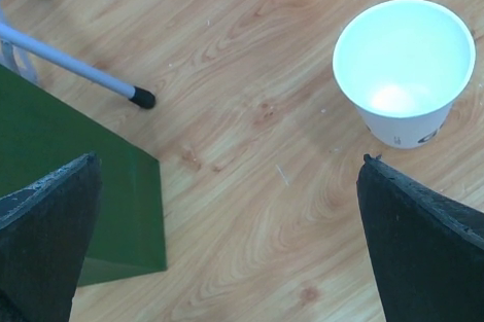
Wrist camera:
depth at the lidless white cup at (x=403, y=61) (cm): 34.6
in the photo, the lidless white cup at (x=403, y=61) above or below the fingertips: above
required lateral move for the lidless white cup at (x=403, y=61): right
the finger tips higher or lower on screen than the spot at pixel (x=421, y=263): higher
